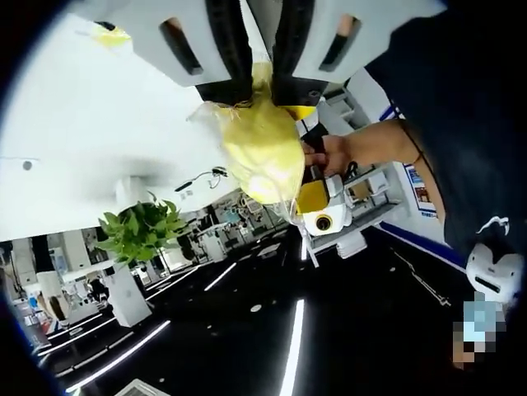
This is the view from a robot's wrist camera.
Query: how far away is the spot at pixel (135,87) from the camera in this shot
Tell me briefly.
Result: 0.23 m.
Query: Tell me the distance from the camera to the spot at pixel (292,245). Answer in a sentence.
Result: The camera is 5.58 m from the spot at pixel (292,245).
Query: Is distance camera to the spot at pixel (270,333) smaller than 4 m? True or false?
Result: True
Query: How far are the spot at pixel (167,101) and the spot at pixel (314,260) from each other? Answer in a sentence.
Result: The distance is about 2.20 m.
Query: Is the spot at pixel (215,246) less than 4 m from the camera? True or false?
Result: False
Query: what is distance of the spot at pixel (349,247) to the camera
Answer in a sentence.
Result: I'd say 2.12 m.
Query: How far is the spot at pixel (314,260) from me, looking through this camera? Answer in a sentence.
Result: That's 2.06 m.
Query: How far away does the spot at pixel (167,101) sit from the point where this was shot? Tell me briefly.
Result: Somewhere near 0.34 m.
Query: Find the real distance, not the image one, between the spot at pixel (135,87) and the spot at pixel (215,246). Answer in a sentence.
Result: I get 5.93 m.
